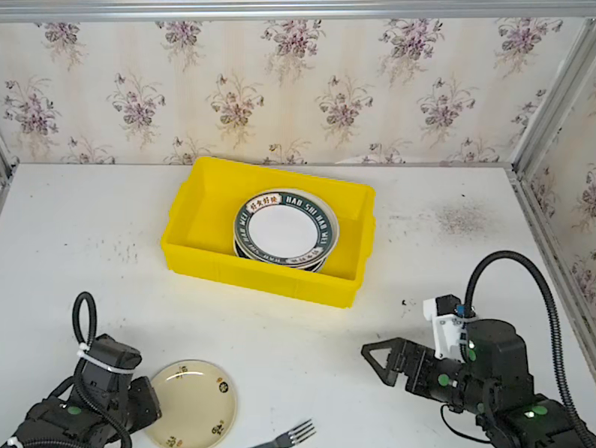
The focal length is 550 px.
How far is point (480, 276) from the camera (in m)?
0.727
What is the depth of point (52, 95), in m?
1.159
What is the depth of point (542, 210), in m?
1.237
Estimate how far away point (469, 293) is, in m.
0.747
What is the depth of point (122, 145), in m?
1.230
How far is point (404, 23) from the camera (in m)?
1.061
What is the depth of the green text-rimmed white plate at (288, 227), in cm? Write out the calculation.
Real size: about 19.6 cm
Edges: (236, 217), (339, 237)
Size in pixels = sqrt((339 - 236)^2 + (237 - 217)^2) = 105 px
Depth = focal length * real size / size in pixels = 550 * 19.6 / 105 = 102.7 cm
